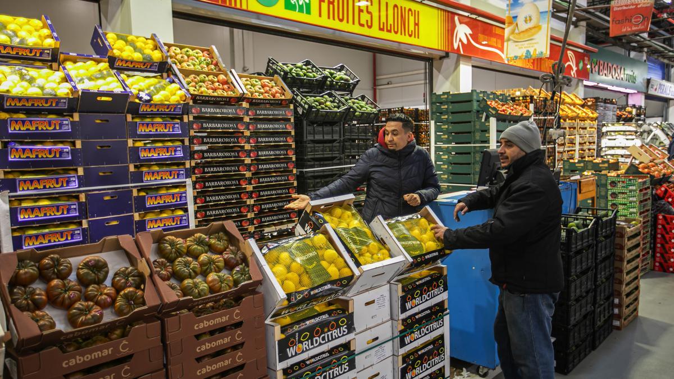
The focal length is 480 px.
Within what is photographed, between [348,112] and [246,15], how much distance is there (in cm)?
186

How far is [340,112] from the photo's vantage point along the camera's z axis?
602 cm

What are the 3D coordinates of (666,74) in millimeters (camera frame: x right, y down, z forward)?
(17792, -6178, 25641)

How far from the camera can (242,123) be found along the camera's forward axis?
5047mm

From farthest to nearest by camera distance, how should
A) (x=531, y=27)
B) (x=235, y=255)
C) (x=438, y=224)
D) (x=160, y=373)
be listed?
(x=531, y=27), (x=438, y=224), (x=235, y=255), (x=160, y=373)

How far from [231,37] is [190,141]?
7.39 metres

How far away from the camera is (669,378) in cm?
387

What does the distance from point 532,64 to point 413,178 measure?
1068cm

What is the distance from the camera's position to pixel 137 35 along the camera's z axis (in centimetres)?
520

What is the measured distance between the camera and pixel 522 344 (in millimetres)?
2934

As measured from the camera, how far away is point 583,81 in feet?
51.9

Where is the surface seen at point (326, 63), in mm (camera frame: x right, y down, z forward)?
(-324, -3945, 14844)

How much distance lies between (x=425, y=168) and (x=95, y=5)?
16.0ft

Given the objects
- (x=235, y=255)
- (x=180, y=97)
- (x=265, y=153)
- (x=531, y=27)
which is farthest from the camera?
(x=531, y=27)

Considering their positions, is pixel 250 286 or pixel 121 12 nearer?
pixel 250 286

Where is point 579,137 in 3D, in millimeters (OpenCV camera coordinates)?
(6022, -1295, 11789)

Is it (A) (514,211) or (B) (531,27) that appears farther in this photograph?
(B) (531,27)

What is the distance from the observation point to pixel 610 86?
17.8 m

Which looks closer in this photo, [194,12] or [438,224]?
[438,224]

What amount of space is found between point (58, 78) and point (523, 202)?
3.58 m

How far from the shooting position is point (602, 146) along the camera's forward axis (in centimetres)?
1576

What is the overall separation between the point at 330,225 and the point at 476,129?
652cm

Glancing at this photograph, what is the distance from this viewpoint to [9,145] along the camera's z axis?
338cm
